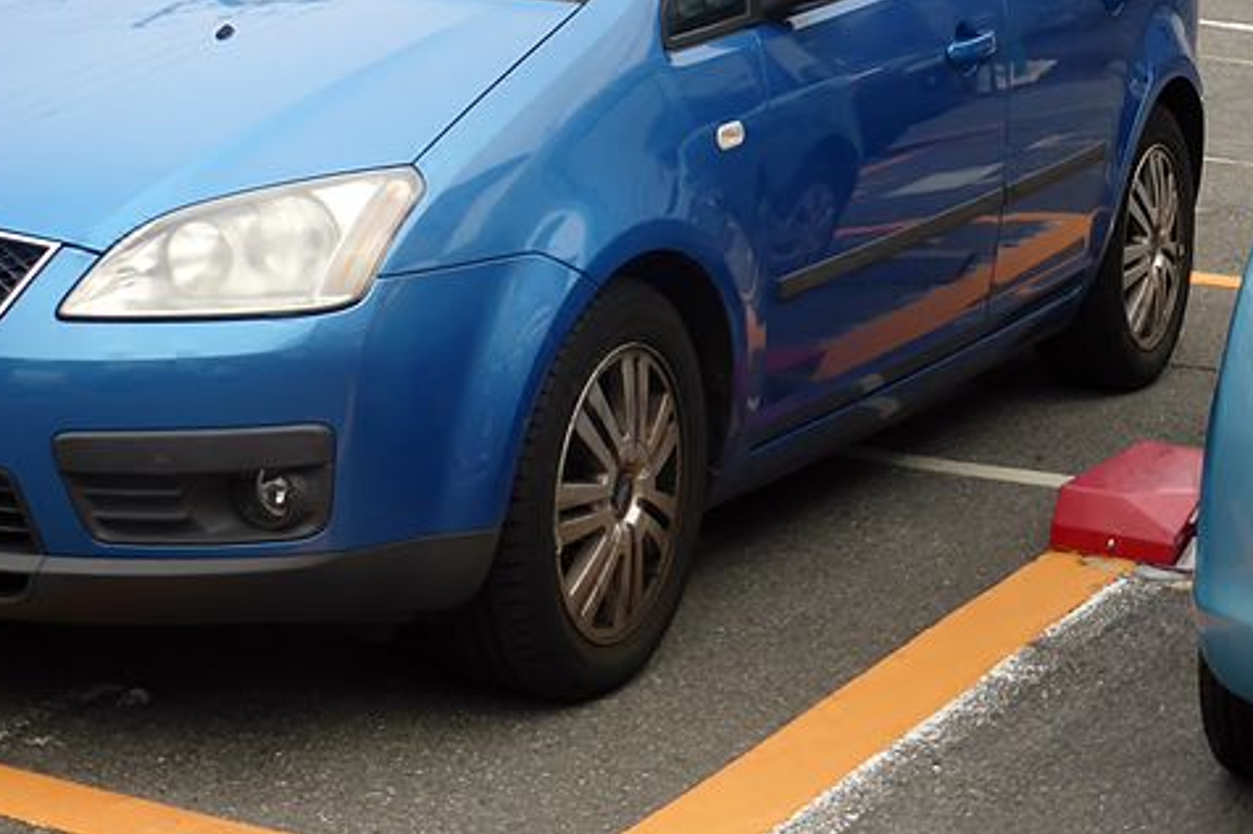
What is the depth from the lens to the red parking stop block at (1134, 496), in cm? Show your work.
Opposite edges: (1054, 504), (1198, 504)
Physical size parallel to the image plane ≈ 26.8 cm
Size in the image = 1198 - 1054 = 144 px
Focal length ≈ 3010 px
Depth = focal length * physical size / size in the image = 3010 * 26.8 / 144 = 560.2 cm
